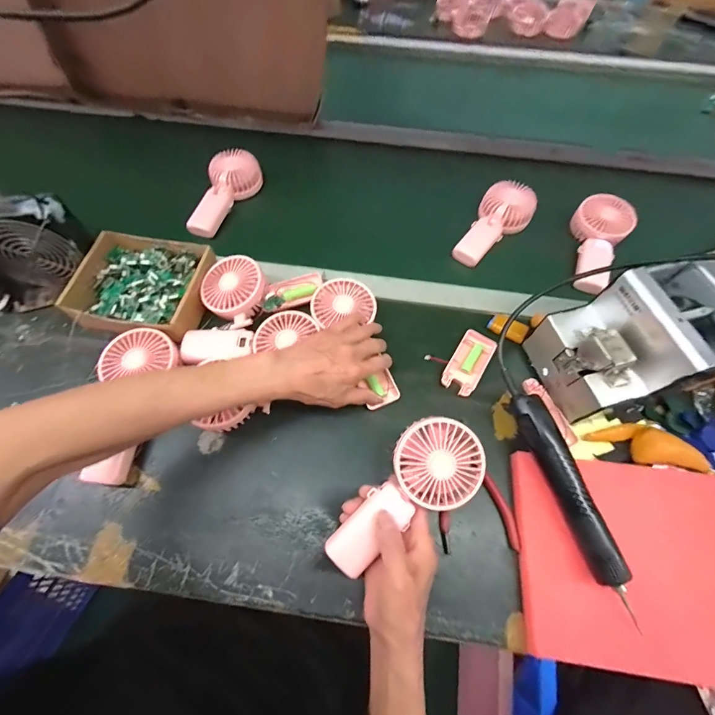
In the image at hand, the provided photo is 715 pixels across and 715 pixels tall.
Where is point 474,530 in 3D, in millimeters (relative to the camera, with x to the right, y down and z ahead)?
(133, 196, 394)

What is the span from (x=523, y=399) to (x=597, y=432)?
0.110 metres

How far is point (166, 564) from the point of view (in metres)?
0.367

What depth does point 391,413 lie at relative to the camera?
0.476 metres

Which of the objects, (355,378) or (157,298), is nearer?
(355,378)

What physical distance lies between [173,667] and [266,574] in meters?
0.134

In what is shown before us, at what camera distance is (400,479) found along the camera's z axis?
34.3 centimetres

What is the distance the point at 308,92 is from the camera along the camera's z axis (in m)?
0.700

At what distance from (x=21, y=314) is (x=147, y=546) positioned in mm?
385

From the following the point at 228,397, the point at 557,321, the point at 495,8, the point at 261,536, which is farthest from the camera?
the point at 495,8

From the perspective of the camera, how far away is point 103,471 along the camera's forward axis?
1.277 ft

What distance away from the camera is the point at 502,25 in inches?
33.98

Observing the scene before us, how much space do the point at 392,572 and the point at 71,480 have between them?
0.373 metres

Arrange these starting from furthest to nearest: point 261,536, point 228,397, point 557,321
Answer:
point 557,321, point 261,536, point 228,397

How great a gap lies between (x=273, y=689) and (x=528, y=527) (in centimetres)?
32.6

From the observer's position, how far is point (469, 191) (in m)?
0.753

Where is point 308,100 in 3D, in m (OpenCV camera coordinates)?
(-0.100, -0.528, 0.712)

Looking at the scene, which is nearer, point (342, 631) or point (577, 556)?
point (577, 556)

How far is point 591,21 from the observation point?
2.888 ft

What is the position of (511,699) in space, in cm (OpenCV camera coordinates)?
(23.7, 52.6, 53.3)

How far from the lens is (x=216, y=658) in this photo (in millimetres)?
375

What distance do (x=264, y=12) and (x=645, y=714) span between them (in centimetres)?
121.2

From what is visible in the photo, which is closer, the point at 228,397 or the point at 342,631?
the point at 228,397
